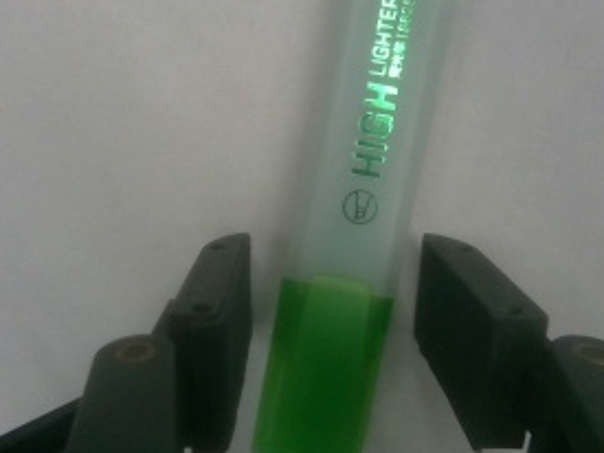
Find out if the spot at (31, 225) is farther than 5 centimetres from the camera Yes
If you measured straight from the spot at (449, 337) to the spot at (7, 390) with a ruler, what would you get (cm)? 10.4 centimetres
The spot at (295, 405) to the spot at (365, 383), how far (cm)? 1.5 centimetres
